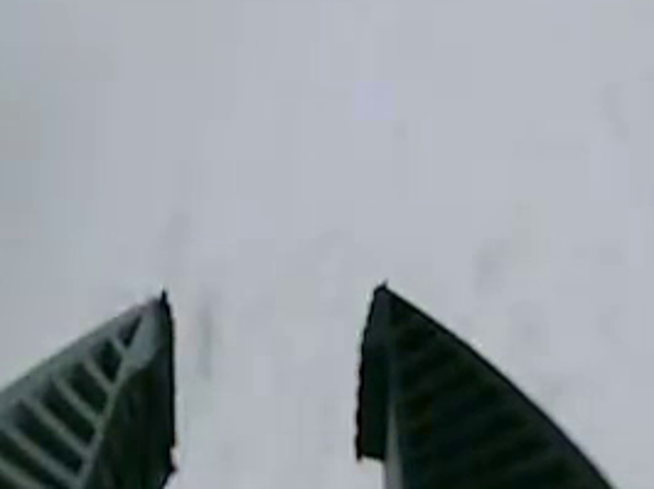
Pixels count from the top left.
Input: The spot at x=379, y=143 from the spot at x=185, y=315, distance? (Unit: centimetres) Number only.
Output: 7.0
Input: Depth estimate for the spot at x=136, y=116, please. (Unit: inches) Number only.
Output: 12.1
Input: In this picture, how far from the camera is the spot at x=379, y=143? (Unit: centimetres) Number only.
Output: 30.2
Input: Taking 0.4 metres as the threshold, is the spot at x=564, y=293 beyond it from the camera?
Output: No
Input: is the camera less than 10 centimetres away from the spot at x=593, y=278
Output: No
